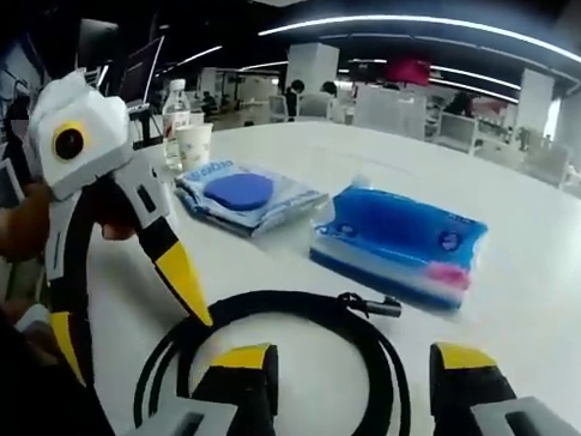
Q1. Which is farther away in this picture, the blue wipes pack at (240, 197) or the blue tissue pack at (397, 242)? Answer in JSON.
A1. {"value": "blue wipes pack"}

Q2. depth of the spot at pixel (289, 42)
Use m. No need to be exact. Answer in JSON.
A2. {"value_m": 4.39}

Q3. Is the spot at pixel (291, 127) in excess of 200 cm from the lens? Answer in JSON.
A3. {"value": false}

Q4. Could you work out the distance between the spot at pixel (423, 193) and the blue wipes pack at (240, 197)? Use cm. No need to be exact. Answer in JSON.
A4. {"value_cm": 28}

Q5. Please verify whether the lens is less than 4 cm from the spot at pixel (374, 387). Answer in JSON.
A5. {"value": false}

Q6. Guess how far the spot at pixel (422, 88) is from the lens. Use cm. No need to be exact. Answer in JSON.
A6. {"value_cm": 279}

